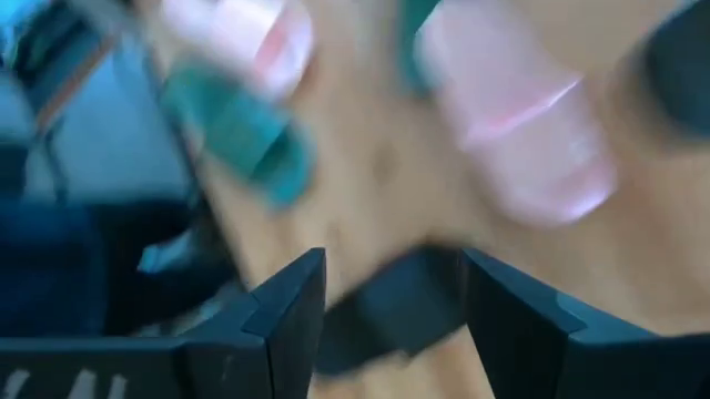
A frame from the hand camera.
(1) i need the depth for pixel (673, 366)
Solution: Maybe 41 mm.
(2) I want to know how far pixel (575, 381) is from the camera.
Solution: The depth is 57 mm.
(3) So is pixel (510, 95) further from the camera than 200 mm, would you say?
Solution: Yes.
(4) Out of pixel (516, 65) and pixel (231, 124), which is closer in?
Solution: pixel (516, 65)
(5) Say which is nearer to the lens: pixel (357, 370) or pixel (536, 257).
Solution: Pixel (536, 257) sits closer.
(6) How much distance lies between pixel (536, 257) and pixel (575, 381), point to point?
Solution: Approximately 364 mm.
(7) Distance of pixel (231, 124) relative to pixel (673, 366)?
Solution: Roughly 455 mm in a straight line.
(8) I'm wondering how far pixel (510, 95) is from pixel (516, 65).
Solution: Close to 31 mm.
